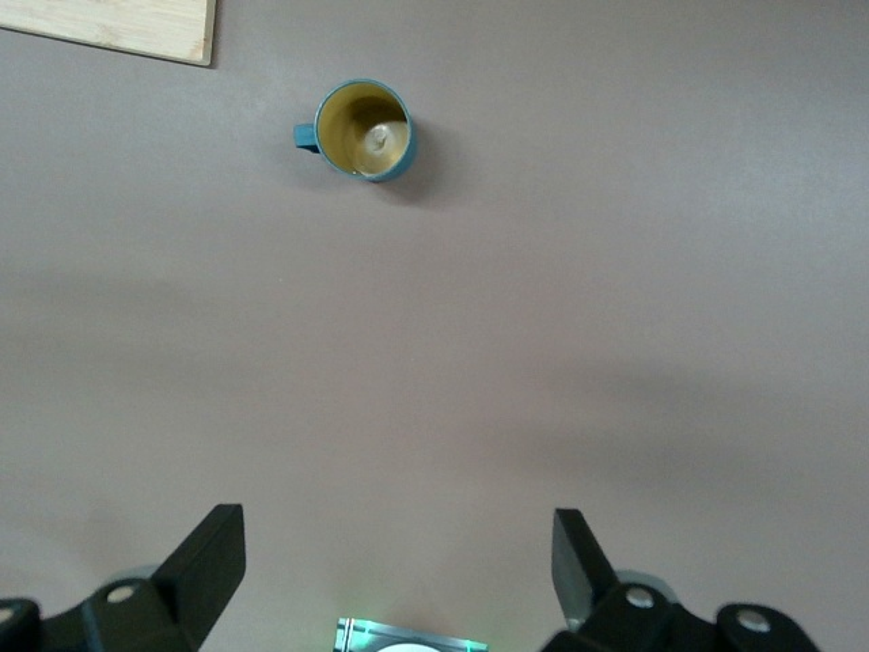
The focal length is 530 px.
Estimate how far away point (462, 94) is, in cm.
52.1
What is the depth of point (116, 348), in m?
0.60
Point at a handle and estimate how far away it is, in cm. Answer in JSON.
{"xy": [303, 132], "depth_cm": 46.5}
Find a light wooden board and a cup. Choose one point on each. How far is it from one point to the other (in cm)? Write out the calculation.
Light wooden board: at (173, 30), depth: about 52.0 cm
Cup: at (363, 132), depth: about 53.3 cm
Difference across the image: about 21.3 cm
Depth difference = 53.3 - 52.0 = 1.3 cm
Total distance = sqrt(difference across the image^2 + depth difference^2) = sqrt(21.3^2 + 1.3^2) = 21.3 cm
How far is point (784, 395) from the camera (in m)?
0.56
